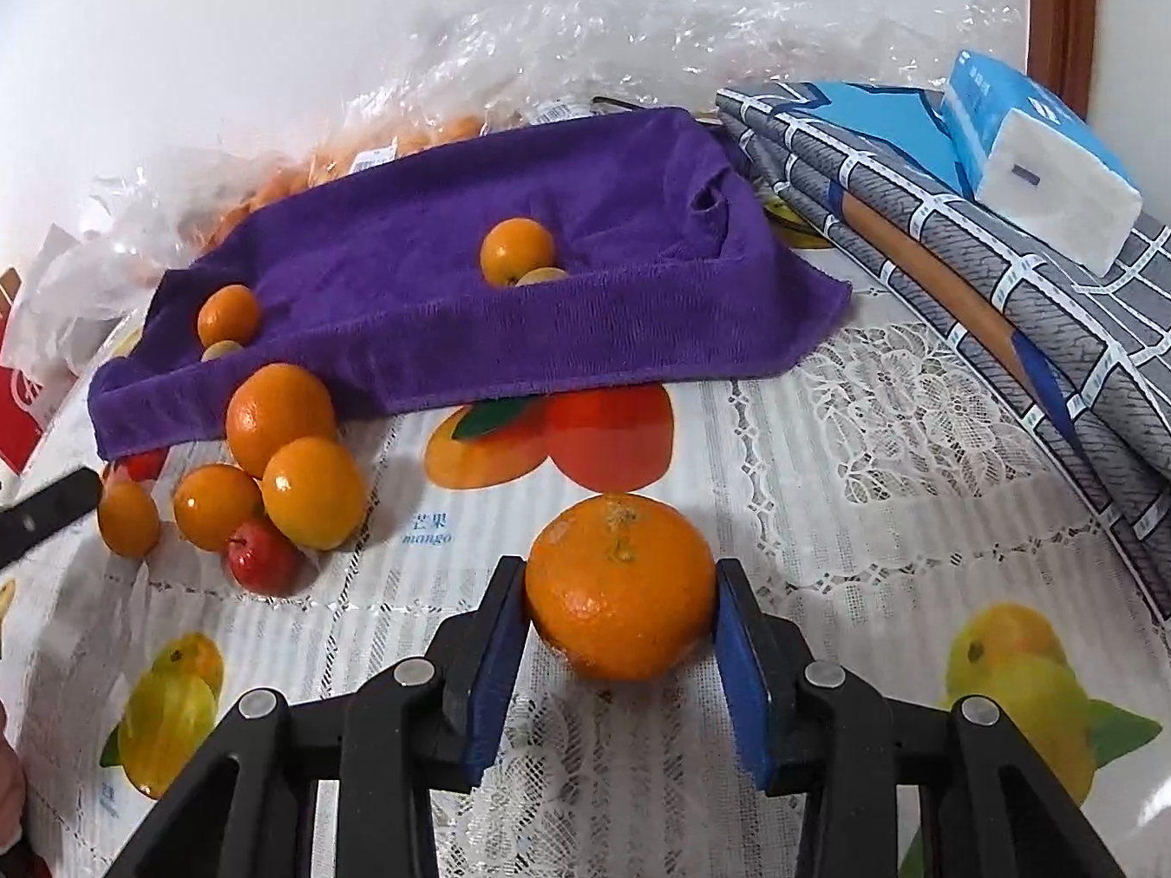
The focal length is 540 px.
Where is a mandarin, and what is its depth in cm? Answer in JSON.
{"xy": [620, 573], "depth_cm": 10.2}
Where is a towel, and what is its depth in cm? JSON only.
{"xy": [370, 286], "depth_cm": 25.2}
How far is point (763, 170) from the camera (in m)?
0.25
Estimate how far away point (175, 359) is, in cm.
23.0
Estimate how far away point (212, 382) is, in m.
0.18
